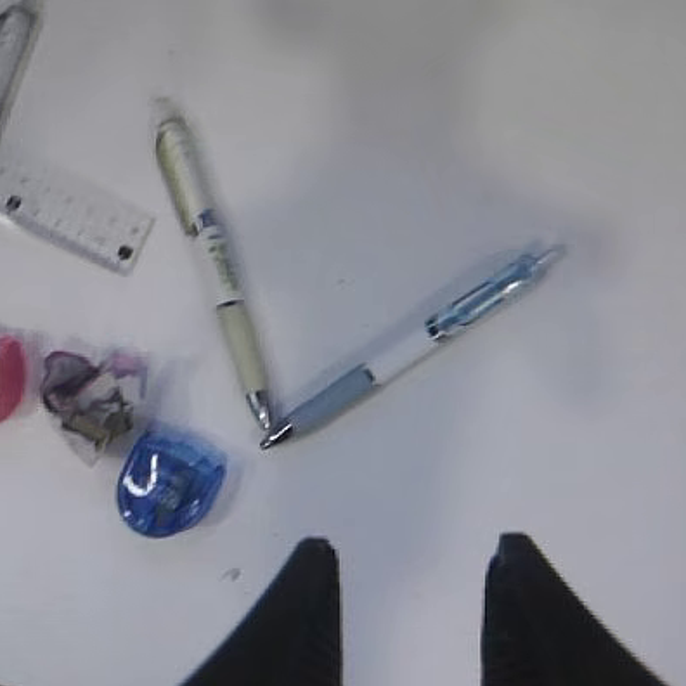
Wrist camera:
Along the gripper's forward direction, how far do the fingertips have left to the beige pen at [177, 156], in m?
0.272 meters.
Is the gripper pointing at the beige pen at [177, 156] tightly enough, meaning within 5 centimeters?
No.
